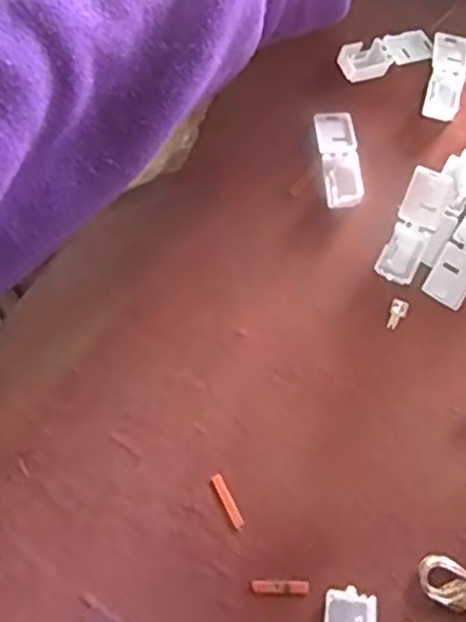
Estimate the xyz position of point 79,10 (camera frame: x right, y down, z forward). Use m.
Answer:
(-0.046, -0.090, 0.200)

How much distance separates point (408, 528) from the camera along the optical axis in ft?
0.957

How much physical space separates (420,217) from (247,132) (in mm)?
101

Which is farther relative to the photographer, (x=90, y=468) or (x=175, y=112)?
(x=90, y=468)

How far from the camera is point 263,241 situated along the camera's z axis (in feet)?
1.103

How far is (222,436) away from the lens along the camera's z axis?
12.19 inches

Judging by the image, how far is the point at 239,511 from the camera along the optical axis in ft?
0.987

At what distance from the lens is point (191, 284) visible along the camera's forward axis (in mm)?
334

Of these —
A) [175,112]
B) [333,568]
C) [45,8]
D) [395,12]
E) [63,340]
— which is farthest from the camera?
[395,12]

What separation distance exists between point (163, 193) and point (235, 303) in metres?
0.068

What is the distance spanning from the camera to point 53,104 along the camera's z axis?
20.3 centimetres

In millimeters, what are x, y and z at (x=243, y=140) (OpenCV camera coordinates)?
(5, -89, 350)

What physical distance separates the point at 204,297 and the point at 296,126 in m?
0.102

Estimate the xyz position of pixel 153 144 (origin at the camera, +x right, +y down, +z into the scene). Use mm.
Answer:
(-26, -56, 227)

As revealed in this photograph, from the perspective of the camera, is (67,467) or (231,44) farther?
(67,467)

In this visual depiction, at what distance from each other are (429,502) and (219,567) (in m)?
0.088

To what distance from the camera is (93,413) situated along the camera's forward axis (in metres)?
0.318

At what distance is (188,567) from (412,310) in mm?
141

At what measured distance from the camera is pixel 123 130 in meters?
0.223

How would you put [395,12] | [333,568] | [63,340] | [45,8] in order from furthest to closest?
[395,12], [63,340], [333,568], [45,8]

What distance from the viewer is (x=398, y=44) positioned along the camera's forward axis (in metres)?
0.357

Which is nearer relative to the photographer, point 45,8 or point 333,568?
point 45,8

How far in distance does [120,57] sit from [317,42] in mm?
182
